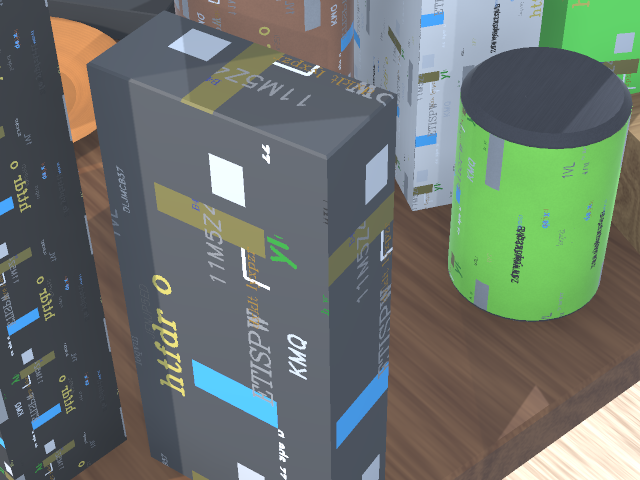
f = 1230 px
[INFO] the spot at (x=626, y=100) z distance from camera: 52.9 cm
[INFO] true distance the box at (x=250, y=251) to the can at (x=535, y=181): 16.9 cm
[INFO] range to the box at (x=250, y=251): 40.1 cm
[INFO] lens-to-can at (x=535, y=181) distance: 52.2 cm
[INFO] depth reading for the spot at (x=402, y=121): 62.9 cm
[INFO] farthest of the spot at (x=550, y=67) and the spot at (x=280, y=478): the spot at (x=550, y=67)
